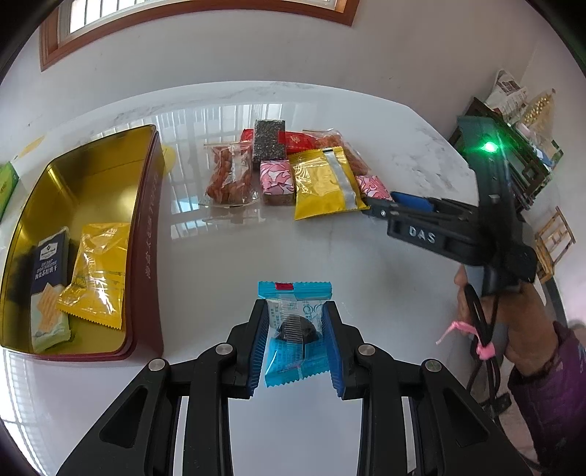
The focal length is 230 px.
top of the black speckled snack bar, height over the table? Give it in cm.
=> about 4.5 cm
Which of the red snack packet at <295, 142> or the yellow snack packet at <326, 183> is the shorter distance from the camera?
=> the yellow snack packet
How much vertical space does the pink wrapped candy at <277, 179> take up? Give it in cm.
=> about 2.7 cm
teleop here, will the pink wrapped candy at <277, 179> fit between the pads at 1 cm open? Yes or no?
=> no
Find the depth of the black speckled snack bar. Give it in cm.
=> about 21.9 cm
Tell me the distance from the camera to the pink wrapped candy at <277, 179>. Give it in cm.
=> about 20.4 cm
